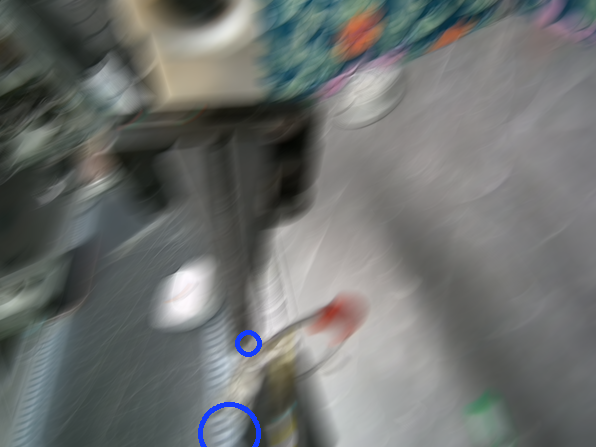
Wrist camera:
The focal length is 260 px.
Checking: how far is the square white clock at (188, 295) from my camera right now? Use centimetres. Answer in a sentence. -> The z-distance from the camera to the square white clock at (188, 295) is 43.9 centimeters.
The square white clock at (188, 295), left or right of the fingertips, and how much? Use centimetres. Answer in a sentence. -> The left/right gap between the gripper fingers and the square white clock at (188, 295) measures 15.1 centimeters left.
